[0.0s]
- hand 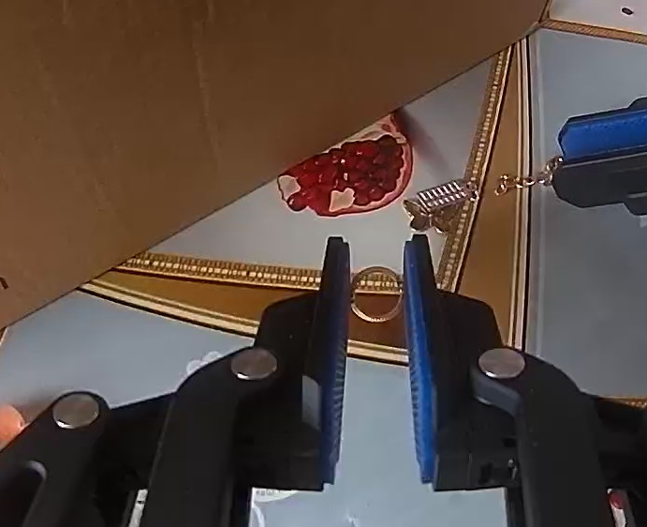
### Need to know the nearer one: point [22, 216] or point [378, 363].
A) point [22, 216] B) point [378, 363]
A) point [22, 216]

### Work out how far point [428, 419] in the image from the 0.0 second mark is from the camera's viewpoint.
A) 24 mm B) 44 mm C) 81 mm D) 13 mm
C) 81 mm

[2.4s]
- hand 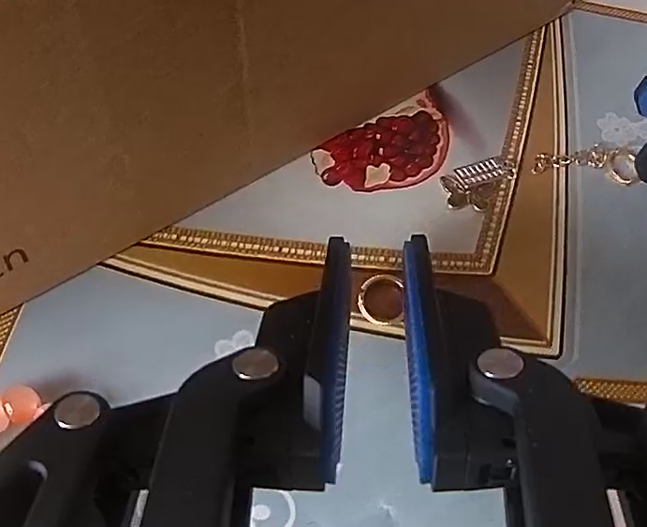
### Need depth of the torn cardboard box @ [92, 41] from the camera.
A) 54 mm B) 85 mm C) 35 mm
B) 85 mm

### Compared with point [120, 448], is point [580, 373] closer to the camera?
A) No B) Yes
A) No

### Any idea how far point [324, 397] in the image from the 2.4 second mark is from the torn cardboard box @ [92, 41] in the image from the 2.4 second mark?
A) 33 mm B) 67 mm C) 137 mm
B) 67 mm

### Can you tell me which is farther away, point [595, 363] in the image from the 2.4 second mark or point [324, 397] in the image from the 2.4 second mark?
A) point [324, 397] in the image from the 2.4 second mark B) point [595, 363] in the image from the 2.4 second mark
B) point [595, 363] in the image from the 2.4 second mark

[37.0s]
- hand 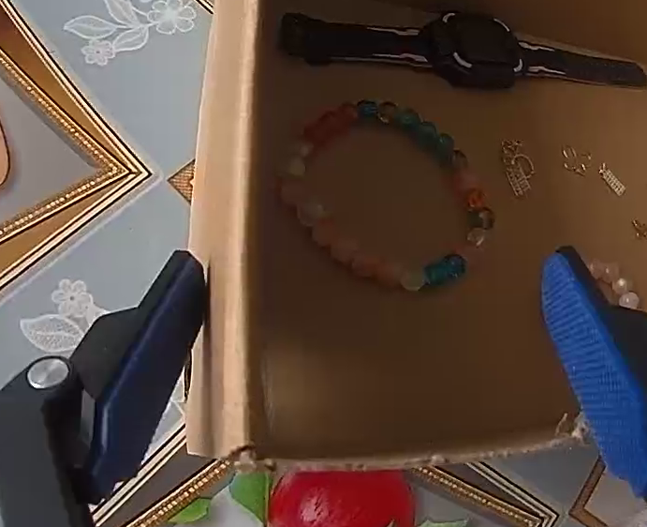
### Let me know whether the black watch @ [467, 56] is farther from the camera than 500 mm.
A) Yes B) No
B) No

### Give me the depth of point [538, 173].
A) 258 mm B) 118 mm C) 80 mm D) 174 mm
A) 258 mm

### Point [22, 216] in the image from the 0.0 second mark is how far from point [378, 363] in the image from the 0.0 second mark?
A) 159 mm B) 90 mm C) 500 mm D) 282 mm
B) 90 mm

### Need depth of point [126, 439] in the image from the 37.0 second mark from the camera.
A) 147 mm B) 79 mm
B) 79 mm

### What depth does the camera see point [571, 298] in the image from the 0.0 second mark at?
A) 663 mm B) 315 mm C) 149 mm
C) 149 mm

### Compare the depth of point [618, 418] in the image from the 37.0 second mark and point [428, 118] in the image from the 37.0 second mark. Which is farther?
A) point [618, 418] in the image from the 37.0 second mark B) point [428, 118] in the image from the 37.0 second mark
B) point [428, 118] in the image from the 37.0 second mark

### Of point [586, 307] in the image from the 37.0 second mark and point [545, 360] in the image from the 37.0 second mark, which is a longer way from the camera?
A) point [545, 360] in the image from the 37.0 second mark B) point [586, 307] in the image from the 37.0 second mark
A) point [545, 360] in the image from the 37.0 second mark

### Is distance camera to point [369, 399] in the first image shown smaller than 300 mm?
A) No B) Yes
B) Yes

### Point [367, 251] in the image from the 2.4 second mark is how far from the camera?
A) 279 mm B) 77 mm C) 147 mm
C) 147 mm

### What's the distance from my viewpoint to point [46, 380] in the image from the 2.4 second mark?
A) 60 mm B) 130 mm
B) 130 mm

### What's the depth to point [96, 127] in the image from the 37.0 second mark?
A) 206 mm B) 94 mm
A) 206 mm

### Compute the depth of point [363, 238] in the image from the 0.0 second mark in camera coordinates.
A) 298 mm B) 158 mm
B) 158 mm

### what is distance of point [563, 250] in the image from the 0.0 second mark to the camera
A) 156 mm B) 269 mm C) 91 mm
A) 156 mm

